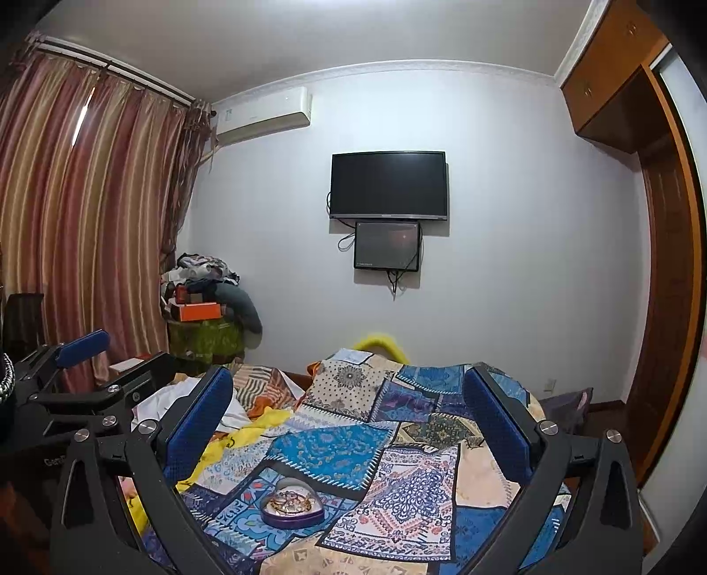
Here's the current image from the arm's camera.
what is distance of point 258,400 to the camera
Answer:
approx. 111.2 centimeters
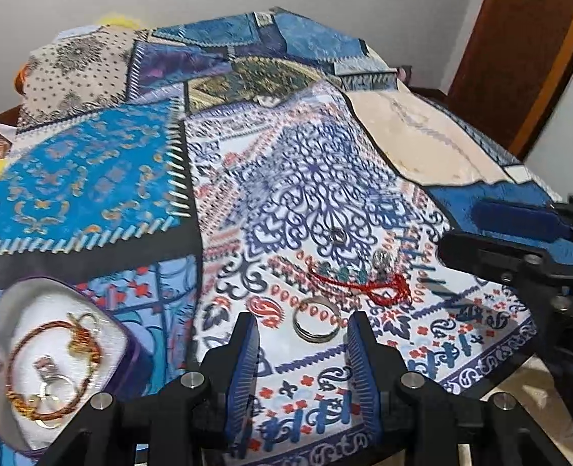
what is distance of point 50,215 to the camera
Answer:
approx. 20.2 centimeters
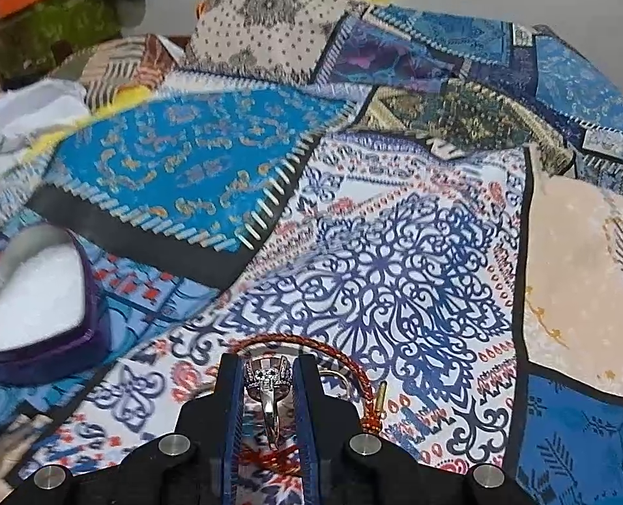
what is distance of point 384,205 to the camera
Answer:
approx. 24.1 centimeters
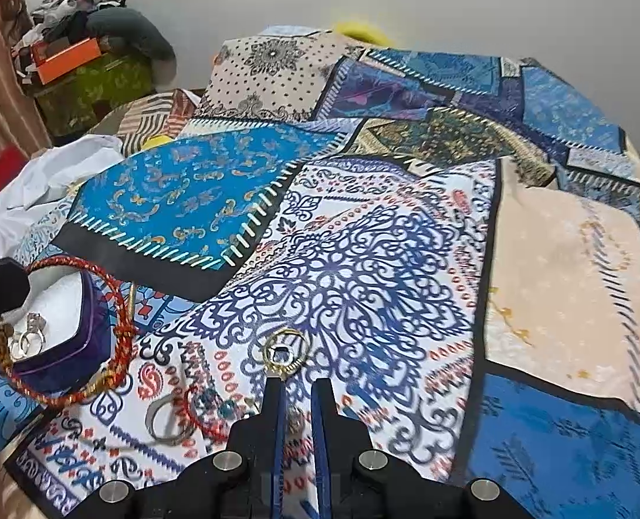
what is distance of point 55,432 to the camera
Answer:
approx. 11.9 centimeters
